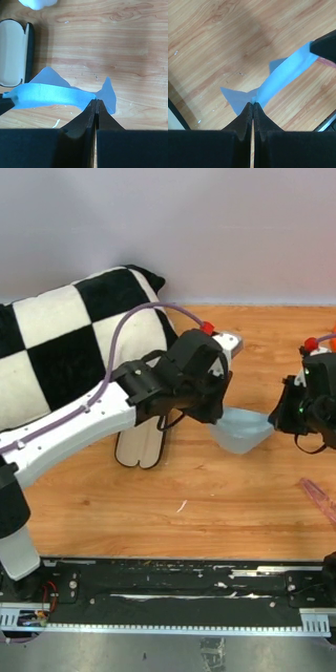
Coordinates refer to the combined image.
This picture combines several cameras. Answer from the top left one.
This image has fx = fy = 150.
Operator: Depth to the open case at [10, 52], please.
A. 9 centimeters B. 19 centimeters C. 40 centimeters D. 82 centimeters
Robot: C. 40 centimeters
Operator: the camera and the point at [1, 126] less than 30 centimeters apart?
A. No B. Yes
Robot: A. No
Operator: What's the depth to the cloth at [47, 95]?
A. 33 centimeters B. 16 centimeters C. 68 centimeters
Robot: B. 16 centimeters
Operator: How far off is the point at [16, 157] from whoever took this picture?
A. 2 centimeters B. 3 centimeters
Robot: B. 3 centimeters
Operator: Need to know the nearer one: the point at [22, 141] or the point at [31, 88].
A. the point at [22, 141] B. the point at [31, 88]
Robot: A. the point at [22, 141]
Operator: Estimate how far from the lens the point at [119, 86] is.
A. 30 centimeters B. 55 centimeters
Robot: A. 30 centimeters
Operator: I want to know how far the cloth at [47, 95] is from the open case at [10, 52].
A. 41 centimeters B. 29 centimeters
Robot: B. 29 centimeters
